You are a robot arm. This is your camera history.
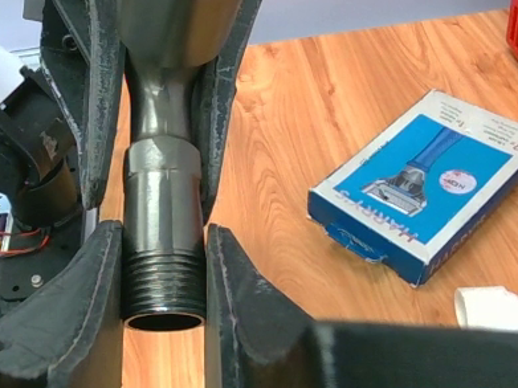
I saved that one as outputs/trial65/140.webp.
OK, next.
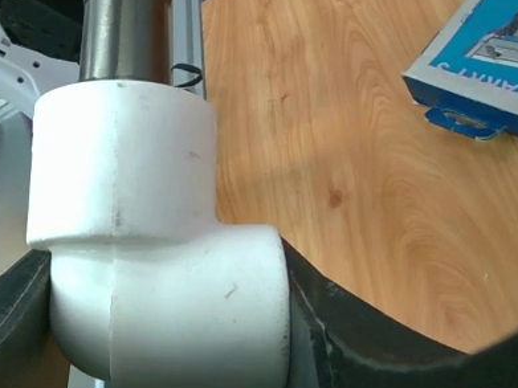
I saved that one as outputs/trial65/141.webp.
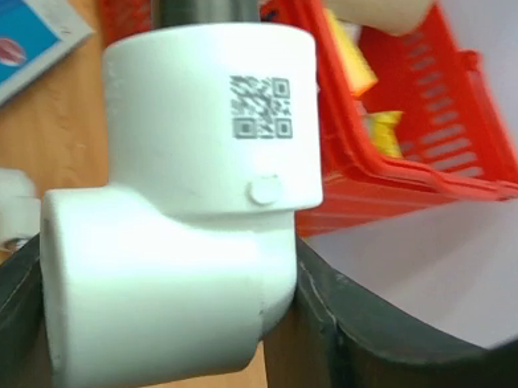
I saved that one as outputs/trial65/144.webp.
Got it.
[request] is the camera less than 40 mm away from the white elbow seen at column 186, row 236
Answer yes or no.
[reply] No
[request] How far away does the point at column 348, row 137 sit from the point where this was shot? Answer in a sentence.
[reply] I'd say 340 mm.
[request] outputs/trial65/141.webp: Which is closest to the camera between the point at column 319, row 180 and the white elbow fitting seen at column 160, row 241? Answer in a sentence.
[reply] The white elbow fitting seen at column 160, row 241 is closer.
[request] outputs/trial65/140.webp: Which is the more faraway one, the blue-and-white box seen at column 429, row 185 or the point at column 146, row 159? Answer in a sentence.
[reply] The farther one is the blue-and-white box seen at column 429, row 185.
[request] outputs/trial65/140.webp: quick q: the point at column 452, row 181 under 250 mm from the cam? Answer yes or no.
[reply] No
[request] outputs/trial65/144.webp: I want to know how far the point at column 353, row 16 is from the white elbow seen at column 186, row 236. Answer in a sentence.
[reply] I get 527 mm.
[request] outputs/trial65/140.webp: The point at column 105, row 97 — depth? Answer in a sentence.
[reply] That's 137 mm.
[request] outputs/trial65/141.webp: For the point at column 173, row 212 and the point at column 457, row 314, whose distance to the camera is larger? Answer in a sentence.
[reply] The point at column 457, row 314 is the more distant one.
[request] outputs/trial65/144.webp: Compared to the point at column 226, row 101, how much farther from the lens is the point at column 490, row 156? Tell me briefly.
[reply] Close to 491 mm.
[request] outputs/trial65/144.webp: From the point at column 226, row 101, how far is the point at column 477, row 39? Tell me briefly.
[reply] Around 603 mm.
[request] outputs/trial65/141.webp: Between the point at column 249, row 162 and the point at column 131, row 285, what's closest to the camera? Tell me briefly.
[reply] The point at column 131, row 285, it seems.
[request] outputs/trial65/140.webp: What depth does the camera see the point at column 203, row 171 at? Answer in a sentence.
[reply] The depth is 145 mm.
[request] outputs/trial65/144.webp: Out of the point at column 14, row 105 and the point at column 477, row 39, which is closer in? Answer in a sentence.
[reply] That's the point at column 14, row 105.
